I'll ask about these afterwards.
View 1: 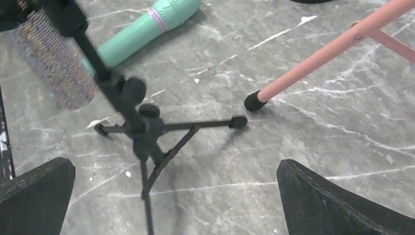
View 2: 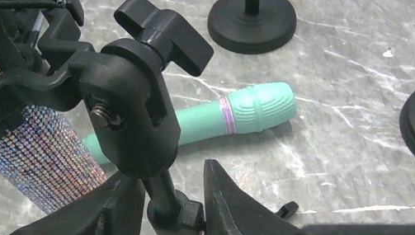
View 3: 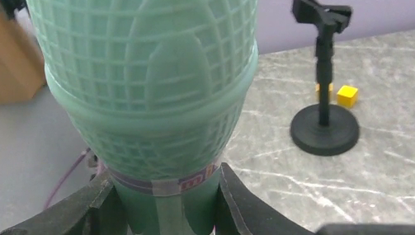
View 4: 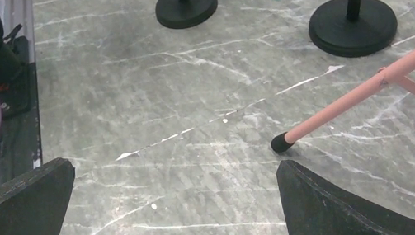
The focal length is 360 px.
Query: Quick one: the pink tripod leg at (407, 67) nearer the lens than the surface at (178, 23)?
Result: yes
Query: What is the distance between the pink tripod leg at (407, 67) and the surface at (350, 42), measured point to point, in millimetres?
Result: 219 millimetres
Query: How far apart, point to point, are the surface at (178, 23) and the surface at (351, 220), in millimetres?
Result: 548 millimetres
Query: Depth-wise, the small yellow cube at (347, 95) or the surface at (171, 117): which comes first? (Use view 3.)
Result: the surface at (171, 117)
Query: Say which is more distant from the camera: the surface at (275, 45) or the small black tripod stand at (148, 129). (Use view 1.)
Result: the surface at (275, 45)
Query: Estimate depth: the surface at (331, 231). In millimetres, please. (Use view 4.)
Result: 97 millimetres
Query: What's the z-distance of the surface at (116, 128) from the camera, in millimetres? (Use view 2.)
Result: 103 millimetres
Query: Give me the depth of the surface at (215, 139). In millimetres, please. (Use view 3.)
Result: 91 millimetres
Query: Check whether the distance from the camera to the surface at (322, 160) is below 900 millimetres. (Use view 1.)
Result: yes
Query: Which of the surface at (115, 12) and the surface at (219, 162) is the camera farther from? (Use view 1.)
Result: the surface at (115, 12)
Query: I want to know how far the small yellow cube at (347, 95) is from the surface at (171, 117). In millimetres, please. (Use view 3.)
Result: 607 millimetres
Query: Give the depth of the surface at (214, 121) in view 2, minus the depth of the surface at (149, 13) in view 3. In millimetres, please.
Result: 273 millimetres
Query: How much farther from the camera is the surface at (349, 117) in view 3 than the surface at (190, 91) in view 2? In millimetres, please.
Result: 205 millimetres
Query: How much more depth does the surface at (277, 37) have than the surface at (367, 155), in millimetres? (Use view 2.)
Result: 81 millimetres
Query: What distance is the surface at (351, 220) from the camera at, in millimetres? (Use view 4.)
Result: 86 millimetres
